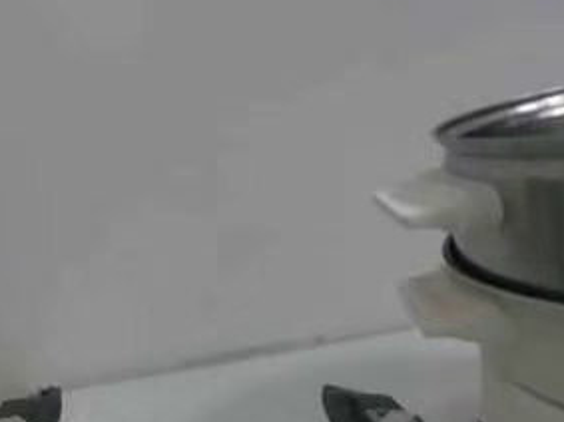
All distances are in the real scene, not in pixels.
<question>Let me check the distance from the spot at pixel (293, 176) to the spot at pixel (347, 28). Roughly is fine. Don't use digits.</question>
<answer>fifteen centimetres</answer>
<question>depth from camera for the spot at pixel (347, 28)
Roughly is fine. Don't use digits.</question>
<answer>sixty-five centimetres</answer>
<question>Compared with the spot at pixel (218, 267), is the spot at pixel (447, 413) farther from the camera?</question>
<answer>no</answer>
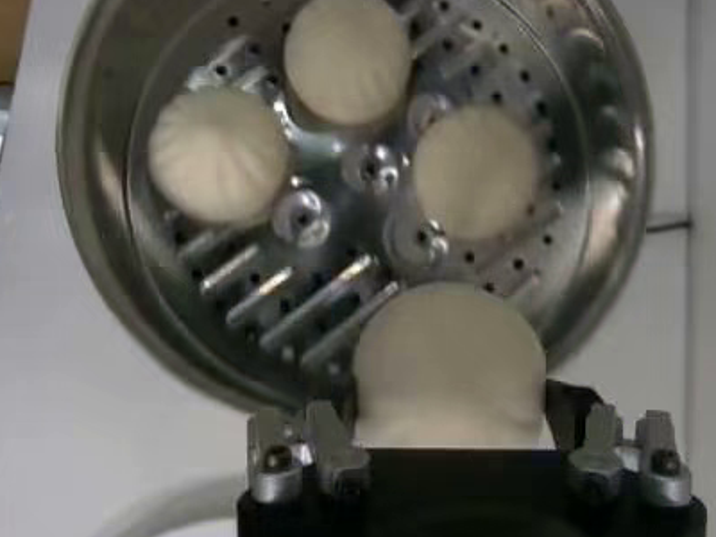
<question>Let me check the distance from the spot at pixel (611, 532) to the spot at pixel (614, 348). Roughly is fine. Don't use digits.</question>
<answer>thirty-nine centimetres</answer>
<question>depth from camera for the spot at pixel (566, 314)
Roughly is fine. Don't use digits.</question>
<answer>thirty centimetres</answer>
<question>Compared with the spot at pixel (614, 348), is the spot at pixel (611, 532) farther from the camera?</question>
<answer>no</answer>
